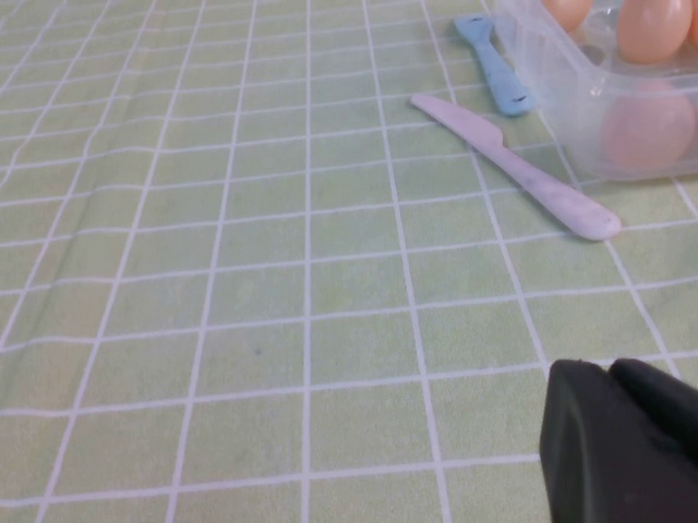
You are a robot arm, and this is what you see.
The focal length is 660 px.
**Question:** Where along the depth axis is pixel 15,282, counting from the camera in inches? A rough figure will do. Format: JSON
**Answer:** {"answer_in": 14}

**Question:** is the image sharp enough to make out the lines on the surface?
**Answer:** Yes, the lines are clearly visible, though the image is a bit soft and grainy.

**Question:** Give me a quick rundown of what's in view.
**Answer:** A mostly empty green gridded surface, with a clear container of rounded orange-pink items at the top right. A blue utensil and a pale pinkish-white one lie beside the container. A dark gripper part pokes in at the bottom right.

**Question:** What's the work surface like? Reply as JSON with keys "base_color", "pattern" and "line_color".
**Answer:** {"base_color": "green", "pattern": "grid", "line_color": "white"}

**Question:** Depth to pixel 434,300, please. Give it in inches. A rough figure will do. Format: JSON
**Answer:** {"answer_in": 12}

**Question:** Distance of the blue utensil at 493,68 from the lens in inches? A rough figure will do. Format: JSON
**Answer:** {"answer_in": 18}

